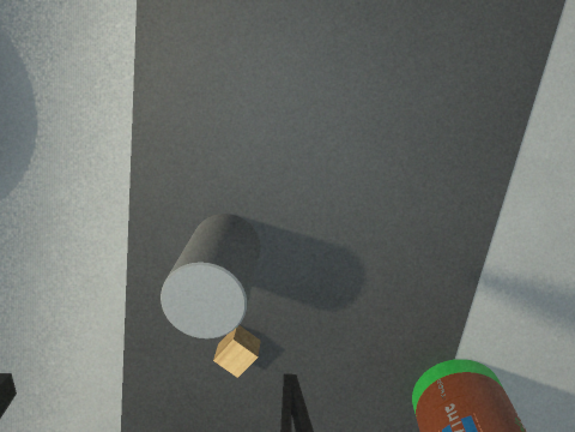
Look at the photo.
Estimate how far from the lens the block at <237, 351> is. ~34.6 centimeters
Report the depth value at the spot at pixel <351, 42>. ~29.3 centimeters
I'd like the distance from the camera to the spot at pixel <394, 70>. ~29.7 centimeters
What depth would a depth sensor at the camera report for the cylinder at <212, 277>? ~26.3 centimeters
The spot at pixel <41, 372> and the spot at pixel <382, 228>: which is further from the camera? the spot at pixel <41, 372>
